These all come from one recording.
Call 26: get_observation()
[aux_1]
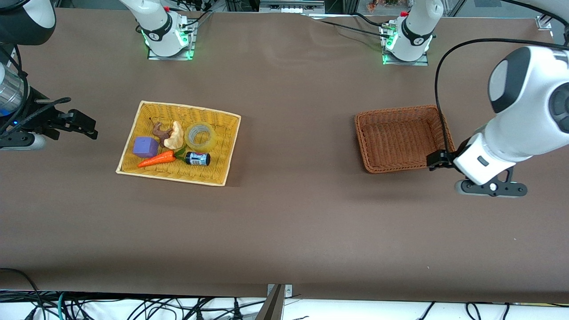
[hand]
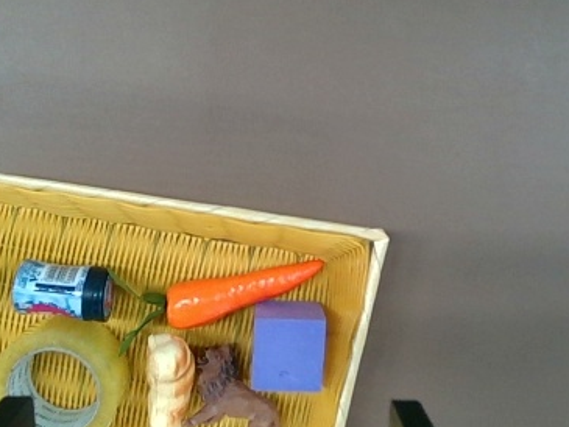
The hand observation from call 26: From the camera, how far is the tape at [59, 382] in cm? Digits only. 56.8
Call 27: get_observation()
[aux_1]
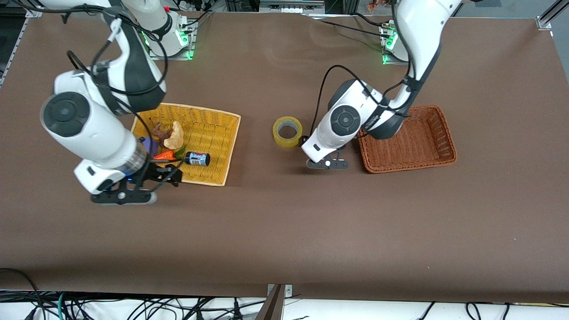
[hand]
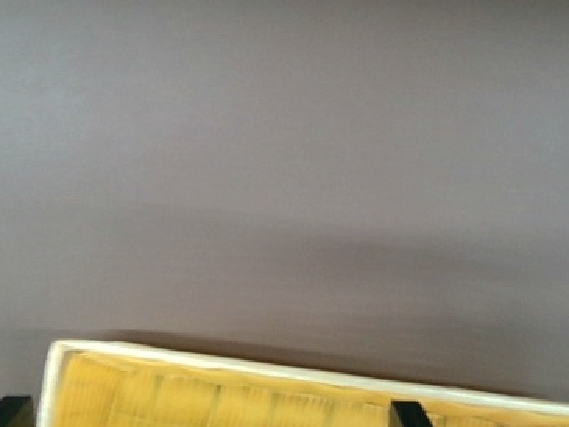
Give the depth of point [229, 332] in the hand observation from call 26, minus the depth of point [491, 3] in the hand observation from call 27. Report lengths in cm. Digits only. 10.7
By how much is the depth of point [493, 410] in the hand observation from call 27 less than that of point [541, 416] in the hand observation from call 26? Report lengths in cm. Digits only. 16.7
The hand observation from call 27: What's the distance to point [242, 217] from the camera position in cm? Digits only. 45.2
